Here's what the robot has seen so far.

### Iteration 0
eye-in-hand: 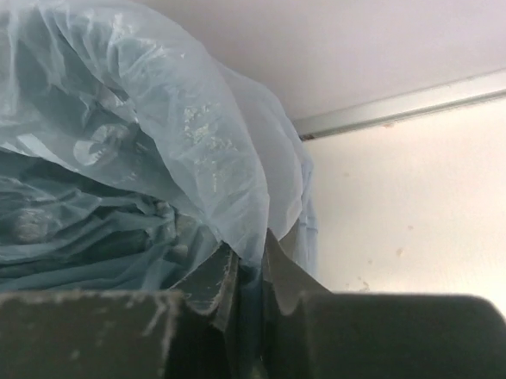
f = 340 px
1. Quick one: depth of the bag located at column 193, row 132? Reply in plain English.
From where the picture was taken, the bag located at column 193, row 132 is about 13 cm away.
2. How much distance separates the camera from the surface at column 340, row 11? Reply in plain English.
The surface at column 340, row 11 lies at roughly 24 cm from the camera.

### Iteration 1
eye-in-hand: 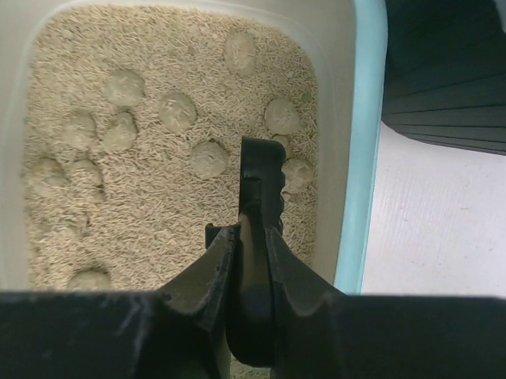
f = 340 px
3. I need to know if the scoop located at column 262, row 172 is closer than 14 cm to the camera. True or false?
false
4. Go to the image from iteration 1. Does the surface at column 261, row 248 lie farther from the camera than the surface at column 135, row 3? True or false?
false
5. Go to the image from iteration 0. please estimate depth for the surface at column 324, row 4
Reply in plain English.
From the lens, the surface at column 324, row 4 is about 23 cm away.
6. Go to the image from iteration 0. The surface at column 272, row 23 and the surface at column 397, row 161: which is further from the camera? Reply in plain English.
Measured from the camera, the farther of the surface at column 272, row 23 and the surface at column 397, row 161 is the surface at column 397, row 161.
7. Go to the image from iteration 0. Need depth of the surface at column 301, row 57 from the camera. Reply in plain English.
Along the camera's viewing axis, the surface at column 301, row 57 is 29 cm out.
